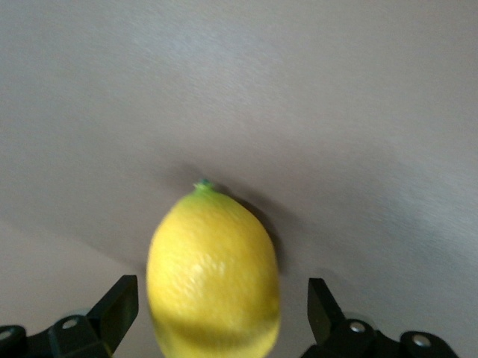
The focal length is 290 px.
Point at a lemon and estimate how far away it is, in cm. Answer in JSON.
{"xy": [213, 277], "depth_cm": 11.8}
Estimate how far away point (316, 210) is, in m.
0.16
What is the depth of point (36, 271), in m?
0.18
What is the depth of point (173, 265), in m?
0.12
